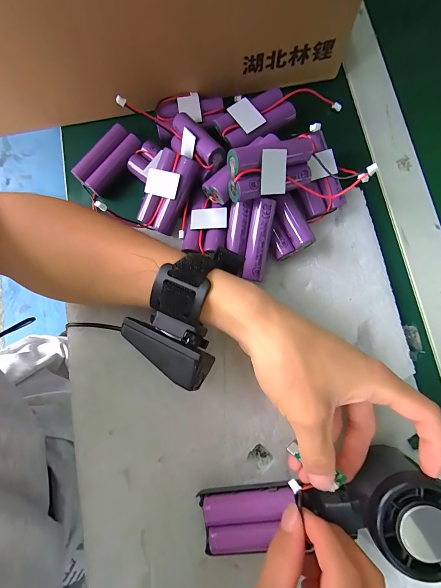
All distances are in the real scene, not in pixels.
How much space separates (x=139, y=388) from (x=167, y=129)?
0.767 ft

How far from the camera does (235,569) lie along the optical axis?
0.703 feet

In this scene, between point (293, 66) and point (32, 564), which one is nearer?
point (32, 564)

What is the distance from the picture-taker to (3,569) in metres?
0.205

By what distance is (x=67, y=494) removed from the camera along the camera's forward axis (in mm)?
298

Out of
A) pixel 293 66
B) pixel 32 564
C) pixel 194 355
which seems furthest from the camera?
pixel 293 66

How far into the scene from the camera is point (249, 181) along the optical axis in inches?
8.22

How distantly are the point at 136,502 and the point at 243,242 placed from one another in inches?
8.63

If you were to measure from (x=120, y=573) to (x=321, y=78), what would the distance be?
17.90 inches

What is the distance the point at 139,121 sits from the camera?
0.981 feet

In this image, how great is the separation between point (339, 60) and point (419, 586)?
1.415 ft

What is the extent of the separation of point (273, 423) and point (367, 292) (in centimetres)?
13.4

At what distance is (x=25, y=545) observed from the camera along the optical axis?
221 mm

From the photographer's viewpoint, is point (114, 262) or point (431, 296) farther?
point (431, 296)

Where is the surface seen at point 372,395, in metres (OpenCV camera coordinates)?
(0.088, 0.059, 0.167)

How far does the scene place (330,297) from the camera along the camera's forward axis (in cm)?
24.3

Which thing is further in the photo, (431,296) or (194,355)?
(431,296)

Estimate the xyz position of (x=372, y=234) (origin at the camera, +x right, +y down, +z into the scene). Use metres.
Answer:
(0.134, -0.052, 0.252)

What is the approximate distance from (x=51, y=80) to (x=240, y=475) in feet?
1.285

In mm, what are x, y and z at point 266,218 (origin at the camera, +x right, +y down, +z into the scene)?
(36, -59, 225)

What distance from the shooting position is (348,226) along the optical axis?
0.835 feet

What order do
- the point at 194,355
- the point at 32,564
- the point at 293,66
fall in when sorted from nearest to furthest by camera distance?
the point at 194,355 < the point at 32,564 < the point at 293,66

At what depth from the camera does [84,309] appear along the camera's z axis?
253 millimetres
